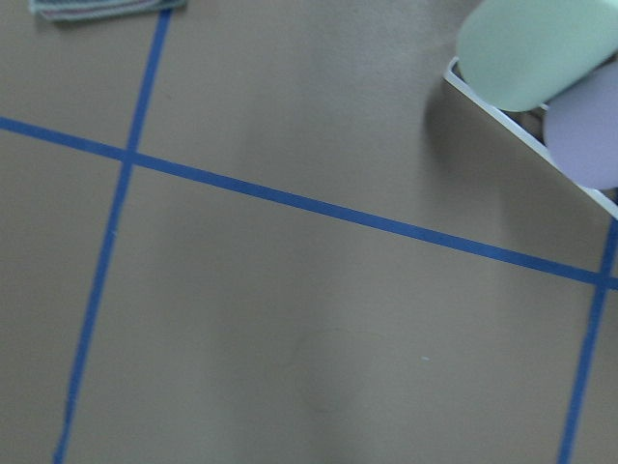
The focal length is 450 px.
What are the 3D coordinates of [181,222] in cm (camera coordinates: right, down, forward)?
(-11.0, -0.7, 38.2)

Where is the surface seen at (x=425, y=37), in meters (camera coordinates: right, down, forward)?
(0.098, -0.162, 0.374)

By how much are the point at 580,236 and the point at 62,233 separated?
17.14 inches

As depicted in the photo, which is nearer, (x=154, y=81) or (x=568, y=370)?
(x=568, y=370)

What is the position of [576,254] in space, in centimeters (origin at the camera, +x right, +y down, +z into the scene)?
(21.6, 2.0, 35.8)

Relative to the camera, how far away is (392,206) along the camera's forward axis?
37.0 cm

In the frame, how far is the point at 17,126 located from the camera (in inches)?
15.49

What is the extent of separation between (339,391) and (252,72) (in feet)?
0.92

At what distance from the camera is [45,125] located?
0.39 m

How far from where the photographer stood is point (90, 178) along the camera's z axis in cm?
38.9

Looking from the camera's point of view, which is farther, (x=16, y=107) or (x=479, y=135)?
(x=16, y=107)

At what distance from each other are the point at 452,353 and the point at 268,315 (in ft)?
0.50

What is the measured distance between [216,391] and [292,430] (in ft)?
0.23

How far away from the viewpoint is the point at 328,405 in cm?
36.7

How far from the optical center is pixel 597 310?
355 millimetres

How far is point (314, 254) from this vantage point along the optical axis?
0.37 meters

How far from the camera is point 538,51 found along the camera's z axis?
0.26m

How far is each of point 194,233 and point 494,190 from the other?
0.25 metres

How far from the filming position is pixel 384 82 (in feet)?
1.23

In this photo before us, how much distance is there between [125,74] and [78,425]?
0.31 m
